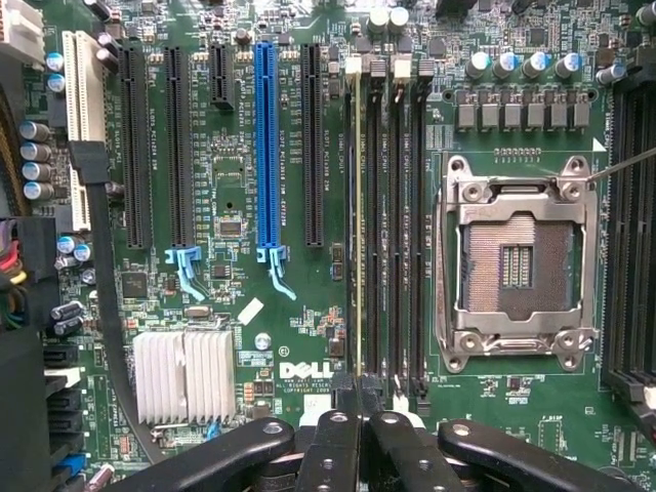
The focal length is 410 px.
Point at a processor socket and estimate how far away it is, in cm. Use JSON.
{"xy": [516, 296], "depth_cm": 19.0}
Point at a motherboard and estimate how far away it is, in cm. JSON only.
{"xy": [436, 281], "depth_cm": 19.1}
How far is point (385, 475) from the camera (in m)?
0.090
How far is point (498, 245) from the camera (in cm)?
18.9
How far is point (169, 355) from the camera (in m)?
0.186
